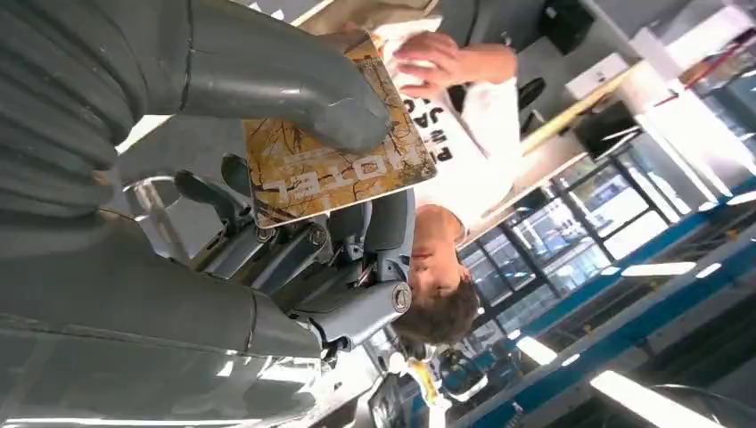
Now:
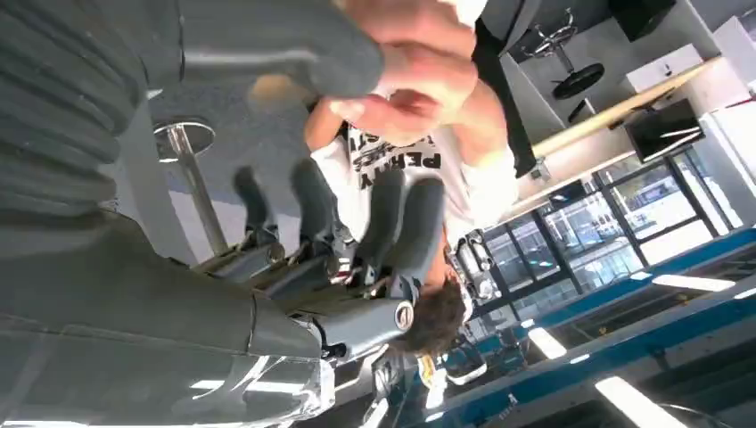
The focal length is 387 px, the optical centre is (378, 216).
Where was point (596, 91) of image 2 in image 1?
[541, 102]
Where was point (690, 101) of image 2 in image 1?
[624, 102]
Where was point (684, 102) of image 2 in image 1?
[619, 103]
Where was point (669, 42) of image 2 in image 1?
[595, 53]
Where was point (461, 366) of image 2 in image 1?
[463, 381]
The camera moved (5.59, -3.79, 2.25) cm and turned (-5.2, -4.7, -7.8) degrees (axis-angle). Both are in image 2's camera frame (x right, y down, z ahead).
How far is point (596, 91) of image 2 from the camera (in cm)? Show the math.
Same point in image 1: (541, 102)
Lens distortion: small
Corrected for the turn = (541, 102) rotated by (5.2, 4.7, 7.8) degrees = (603, 85)
Shift in x = 603 − 596 = 7 px, too small to triangulate
Depth ≈ 265.0 cm
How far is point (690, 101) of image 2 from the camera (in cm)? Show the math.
Same point in image 1: (624, 102)
Lens distortion: small
Corrected for the turn = (624, 102) rotated by (5.2, 4.7, 7.8) degrees = (696, 95)
Shift in x = 696 − 690 = 6 px, too small to triangulate
Depth ≈ 261.8 cm
